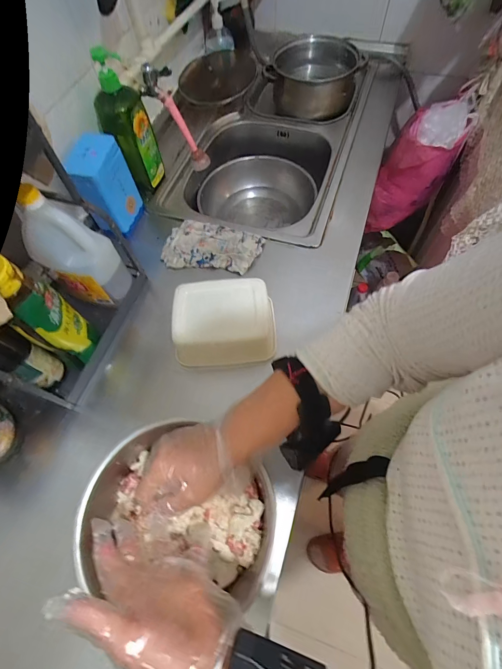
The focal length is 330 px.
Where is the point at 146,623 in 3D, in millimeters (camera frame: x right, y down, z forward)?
(-82, 227, 259)

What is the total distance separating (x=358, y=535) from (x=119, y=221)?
715 millimetres

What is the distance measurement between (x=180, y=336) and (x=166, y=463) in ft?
0.823

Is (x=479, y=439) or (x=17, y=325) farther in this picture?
(x=17, y=325)

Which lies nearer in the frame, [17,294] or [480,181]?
[17,294]

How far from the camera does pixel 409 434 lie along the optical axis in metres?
0.267

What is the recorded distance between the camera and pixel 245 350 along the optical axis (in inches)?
22.72

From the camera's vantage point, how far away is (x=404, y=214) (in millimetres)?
1162

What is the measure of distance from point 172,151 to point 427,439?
0.912 m

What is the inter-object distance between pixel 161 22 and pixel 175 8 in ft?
0.188

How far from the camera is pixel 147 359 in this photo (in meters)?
0.757

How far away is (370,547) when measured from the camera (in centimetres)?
34.6

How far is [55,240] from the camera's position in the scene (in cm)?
52.7

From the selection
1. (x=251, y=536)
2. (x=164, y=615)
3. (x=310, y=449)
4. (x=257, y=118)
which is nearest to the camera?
(x=164, y=615)

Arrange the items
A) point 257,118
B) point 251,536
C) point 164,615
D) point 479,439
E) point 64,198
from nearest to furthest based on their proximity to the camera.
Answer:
point 479,439, point 164,615, point 251,536, point 64,198, point 257,118

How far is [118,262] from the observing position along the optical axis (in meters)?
0.612

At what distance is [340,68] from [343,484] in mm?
1068

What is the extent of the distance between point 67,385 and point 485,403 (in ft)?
2.164

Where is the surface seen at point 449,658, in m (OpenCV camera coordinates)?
(0.119, 0.193, 0.197)

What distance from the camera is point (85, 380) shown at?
0.669 m

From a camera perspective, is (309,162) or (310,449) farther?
(309,162)

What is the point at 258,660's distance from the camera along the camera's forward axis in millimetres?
225

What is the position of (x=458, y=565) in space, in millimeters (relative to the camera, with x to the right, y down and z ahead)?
(127, 141, 202)
